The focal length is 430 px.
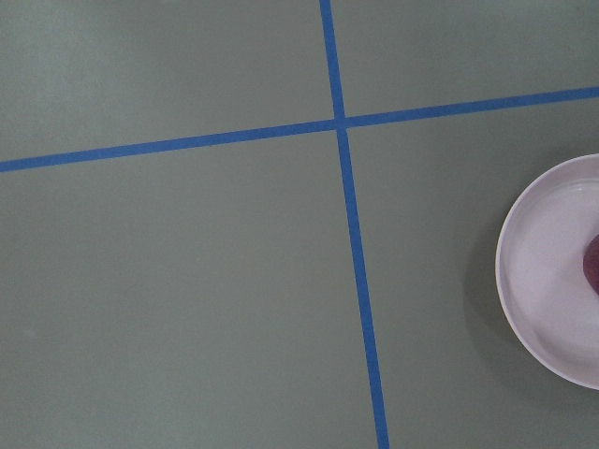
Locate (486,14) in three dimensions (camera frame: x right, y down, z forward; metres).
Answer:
(0.178, -0.202, 0.412)

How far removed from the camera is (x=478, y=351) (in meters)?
0.389

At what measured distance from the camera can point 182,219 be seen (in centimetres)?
40.2

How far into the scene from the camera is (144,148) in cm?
40.7

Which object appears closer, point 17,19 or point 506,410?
point 506,410

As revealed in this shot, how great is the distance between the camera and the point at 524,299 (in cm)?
38.6

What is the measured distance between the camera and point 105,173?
0.407 meters

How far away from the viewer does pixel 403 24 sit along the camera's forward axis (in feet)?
1.355

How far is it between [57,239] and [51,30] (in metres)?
0.204

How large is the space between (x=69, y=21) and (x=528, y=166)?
0.457 metres

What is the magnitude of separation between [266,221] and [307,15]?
201mm

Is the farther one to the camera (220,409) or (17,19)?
(17,19)

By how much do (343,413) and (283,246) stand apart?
15.9cm

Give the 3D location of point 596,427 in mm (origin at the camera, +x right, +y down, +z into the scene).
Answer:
(263, 179, 381)

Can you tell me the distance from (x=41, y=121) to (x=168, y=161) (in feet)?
0.424

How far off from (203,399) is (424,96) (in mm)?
344

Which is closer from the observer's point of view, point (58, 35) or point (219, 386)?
point (219, 386)

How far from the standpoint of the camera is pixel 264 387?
0.389 meters

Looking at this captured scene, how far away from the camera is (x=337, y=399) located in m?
0.388

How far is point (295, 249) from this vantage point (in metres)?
0.398

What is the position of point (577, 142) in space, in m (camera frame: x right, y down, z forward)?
(0.257, -0.078, 0.402)
